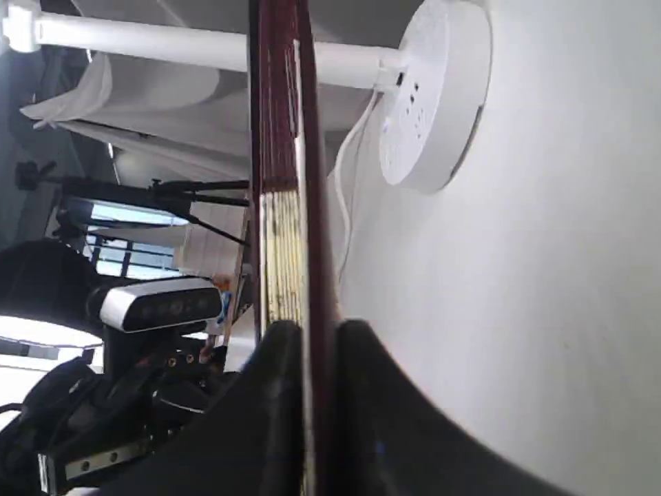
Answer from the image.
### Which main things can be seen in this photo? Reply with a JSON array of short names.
["thin book-like object", "round base with a pole", "cable", "robotic equipment", "gripper", "tabletop", "window"]

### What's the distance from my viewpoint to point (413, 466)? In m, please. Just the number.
0.07

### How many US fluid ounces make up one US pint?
One US pint is 16 US fluid ounces.

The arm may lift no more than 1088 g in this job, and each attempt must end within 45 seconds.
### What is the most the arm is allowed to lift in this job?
1088 g

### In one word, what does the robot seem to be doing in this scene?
Grasping

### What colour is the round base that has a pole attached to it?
White

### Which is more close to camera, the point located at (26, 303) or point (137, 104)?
point (137, 104)

